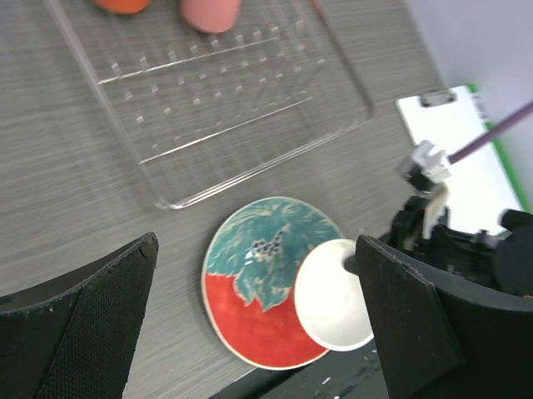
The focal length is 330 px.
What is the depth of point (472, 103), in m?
0.70
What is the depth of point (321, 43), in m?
0.57
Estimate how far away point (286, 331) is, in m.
0.42
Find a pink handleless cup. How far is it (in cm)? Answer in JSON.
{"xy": [208, 16], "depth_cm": 43.4}
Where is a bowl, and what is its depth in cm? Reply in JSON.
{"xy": [331, 313], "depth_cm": 37.1}
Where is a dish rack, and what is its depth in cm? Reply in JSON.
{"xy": [206, 110], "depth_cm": 45.7}
